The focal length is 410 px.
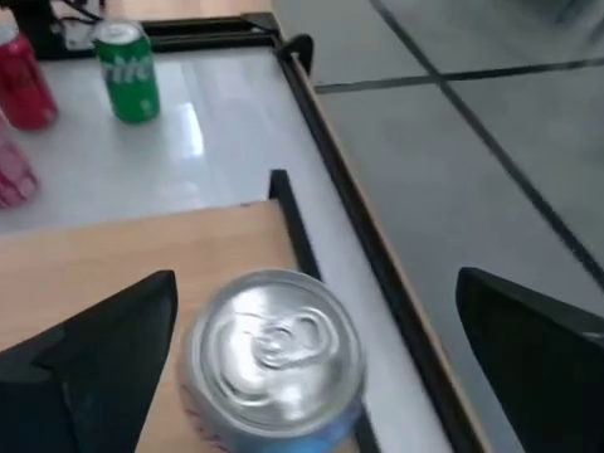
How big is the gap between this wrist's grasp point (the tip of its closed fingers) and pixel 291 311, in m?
0.029

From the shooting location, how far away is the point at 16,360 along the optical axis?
5.9 centimetres

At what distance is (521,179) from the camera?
74.72 inches

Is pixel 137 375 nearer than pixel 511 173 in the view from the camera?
Yes

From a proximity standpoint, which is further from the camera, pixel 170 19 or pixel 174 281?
pixel 170 19

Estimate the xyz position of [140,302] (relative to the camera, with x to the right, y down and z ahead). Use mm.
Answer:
(-34, 16, 83)

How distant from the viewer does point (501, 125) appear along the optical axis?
2.122 metres

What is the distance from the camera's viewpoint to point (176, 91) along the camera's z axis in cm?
61.2

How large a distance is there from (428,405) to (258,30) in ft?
2.115

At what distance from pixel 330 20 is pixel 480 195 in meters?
1.511

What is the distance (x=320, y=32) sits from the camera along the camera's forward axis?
2.469 metres

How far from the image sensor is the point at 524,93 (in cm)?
232.2

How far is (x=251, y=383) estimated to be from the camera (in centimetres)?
12.2

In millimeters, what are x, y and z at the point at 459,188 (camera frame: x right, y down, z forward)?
(685, -167, 1816)

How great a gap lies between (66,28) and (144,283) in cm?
70.9

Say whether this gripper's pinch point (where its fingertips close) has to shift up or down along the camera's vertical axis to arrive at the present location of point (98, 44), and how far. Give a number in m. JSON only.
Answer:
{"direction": "up", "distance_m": 0.234}

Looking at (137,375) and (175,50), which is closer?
(137,375)

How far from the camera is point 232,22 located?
725 millimetres

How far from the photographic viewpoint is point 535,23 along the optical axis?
2.851 metres

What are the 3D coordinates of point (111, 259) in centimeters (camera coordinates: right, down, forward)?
(-13.1, 2.3, 27.4)

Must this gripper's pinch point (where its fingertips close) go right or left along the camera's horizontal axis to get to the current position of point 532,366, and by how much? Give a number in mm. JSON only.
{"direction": "right", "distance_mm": 41}

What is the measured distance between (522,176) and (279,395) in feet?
6.800

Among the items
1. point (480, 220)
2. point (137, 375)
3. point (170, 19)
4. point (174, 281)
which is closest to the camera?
point (137, 375)

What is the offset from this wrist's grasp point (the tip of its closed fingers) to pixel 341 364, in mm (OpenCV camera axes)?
(8, 25, 20)

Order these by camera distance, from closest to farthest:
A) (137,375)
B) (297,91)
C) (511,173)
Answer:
(137,375) < (297,91) < (511,173)

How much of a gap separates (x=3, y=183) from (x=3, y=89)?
131 millimetres

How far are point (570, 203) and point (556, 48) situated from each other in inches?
55.52
